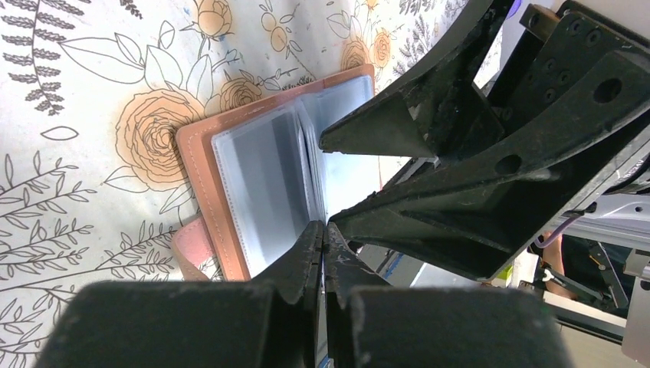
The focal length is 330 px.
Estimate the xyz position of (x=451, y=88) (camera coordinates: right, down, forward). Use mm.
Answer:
(67, -53, 176)

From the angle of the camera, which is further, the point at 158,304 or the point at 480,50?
the point at 480,50

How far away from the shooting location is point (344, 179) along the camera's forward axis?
242mm

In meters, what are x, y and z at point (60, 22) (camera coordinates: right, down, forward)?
(-0.082, -0.051, 0.101)

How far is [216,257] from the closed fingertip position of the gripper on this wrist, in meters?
0.06

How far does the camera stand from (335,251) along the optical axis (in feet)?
0.34

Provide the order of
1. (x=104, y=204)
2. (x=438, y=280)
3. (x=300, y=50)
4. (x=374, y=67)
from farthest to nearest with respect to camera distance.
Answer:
(x=438, y=280)
(x=374, y=67)
(x=300, y=50)
(x=104, y=204)

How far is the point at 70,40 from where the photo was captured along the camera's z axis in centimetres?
10.4

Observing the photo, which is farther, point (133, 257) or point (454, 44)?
point (454, 44)

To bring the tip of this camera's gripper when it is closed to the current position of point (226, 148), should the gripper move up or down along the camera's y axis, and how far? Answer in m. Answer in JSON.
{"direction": "up", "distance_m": 0.037}

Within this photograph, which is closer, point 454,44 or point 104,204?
point 104,204

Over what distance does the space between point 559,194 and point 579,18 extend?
0.217 ft

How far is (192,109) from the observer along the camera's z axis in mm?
140

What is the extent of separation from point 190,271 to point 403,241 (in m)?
0.10

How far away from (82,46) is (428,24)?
301 mm

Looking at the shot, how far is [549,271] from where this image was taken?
1.28m

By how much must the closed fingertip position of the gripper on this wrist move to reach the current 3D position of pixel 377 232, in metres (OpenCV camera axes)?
(0.025, 0.002, 0.000)

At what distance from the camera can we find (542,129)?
11.0cm

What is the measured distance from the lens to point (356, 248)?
27.6 cm

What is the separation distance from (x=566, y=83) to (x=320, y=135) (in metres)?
0.12

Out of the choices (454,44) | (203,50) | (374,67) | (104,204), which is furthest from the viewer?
(374,67)

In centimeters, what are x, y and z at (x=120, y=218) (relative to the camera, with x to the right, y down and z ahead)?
(-7.8, 1.2, 12.4)

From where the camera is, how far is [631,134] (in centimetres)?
9.6

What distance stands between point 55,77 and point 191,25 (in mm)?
54

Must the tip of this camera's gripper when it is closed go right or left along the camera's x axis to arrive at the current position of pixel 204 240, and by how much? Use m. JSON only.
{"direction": "left", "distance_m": 0.055}

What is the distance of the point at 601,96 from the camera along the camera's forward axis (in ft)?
0.32

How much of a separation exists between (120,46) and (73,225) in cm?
6.5
